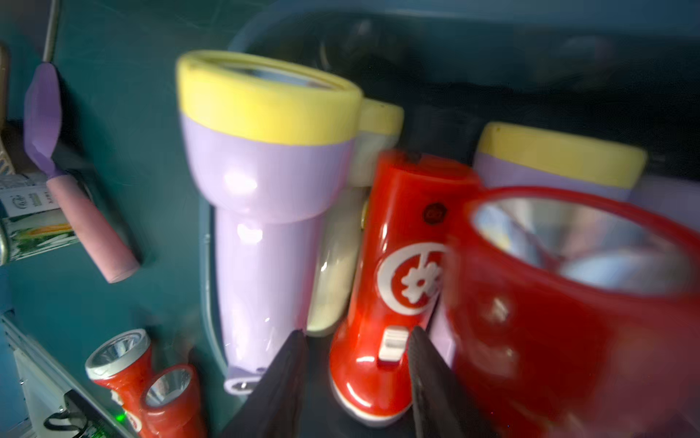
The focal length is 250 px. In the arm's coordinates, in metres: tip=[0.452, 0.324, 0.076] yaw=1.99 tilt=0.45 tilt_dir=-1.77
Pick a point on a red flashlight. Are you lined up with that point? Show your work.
Red flashlight: pixel (401, 265)
Going straight down, the gripper lands at: (367, 339)
Gap right in the picture: about 0.013 m
Gap up in the picture: about 0.035 m
Picture right, in the arm's axes = (cos(yaw), sin(yaw)) = (cos(1.99), sin(1.99)) = (-0.407, 0.913)
Picture up, in the arm's axes = (-sin(yaw), cos(yaw)) = (-0.913, -0.407)
Move = gap right * picture right + gap up * picture up = 0.013 * (-0.407, 0.913) + 0.035 * (-0.913, -0.407) = (-0.037, -0.002) m
Target = tip + move = (0.452, 0.324) + (-0.037, -0.002) = (0.415, 0.322) m
Distance to move = sqrt((-0.037)^2 + (-0.002)^2) = 0.037 m
Lined up (within 0.02 m)? 0.037 >= 0.02, so no
